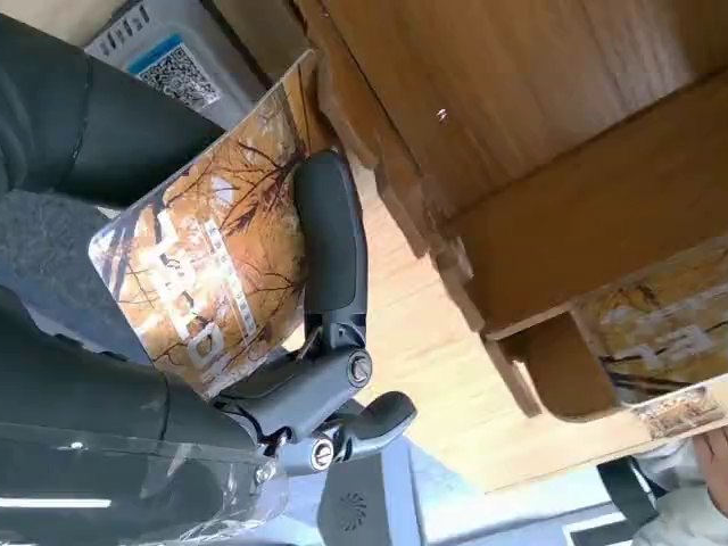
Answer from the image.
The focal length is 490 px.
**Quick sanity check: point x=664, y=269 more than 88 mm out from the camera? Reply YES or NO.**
YES

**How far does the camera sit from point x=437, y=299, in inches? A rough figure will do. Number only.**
12

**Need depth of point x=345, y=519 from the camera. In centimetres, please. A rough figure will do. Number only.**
125

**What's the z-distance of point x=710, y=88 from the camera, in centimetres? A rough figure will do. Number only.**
15

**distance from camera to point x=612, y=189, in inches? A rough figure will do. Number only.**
6

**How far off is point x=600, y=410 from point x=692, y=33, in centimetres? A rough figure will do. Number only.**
11

